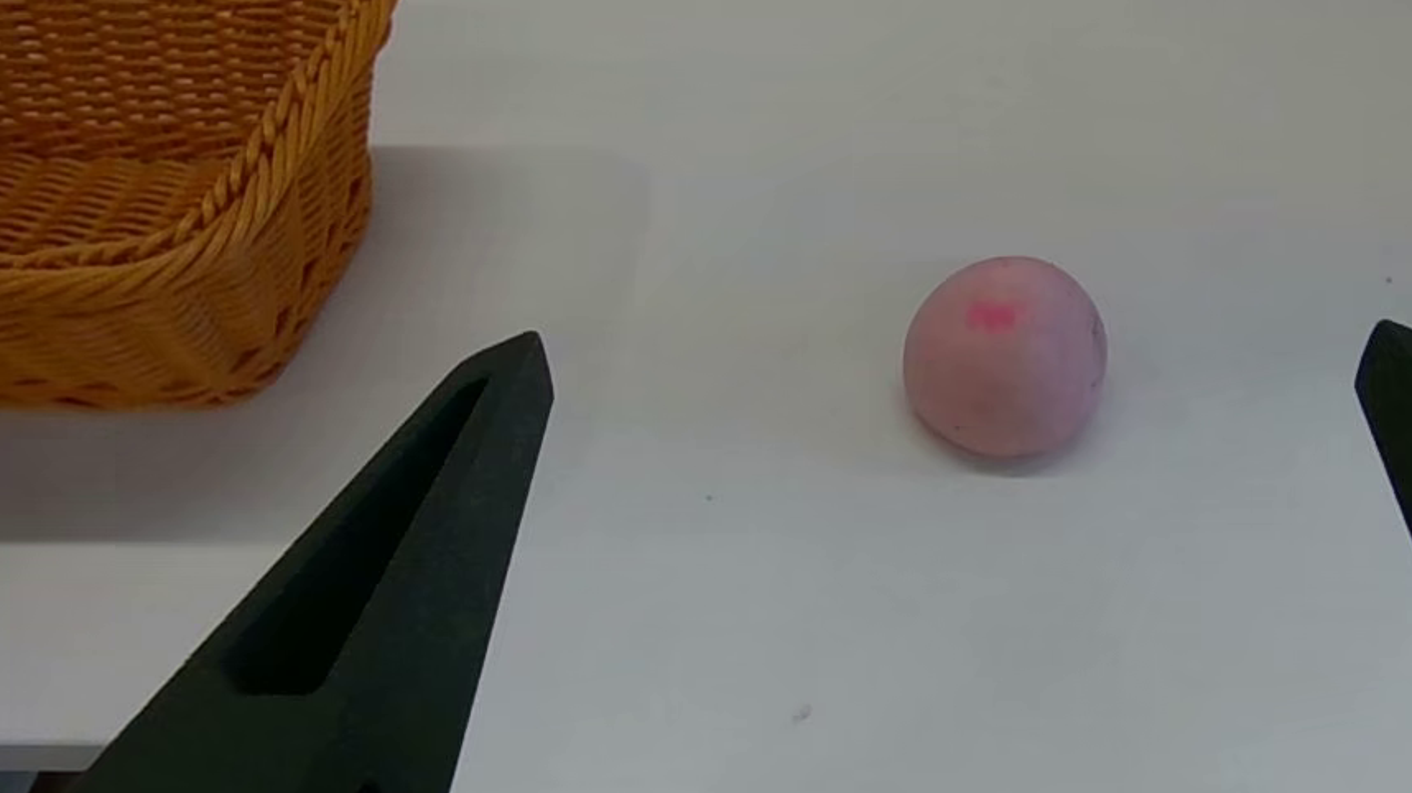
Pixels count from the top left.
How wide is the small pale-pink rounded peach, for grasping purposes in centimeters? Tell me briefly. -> Maybe 5.6 centimeters.
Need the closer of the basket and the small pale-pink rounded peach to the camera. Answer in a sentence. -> The small pale-pink rounded peach sits closer.
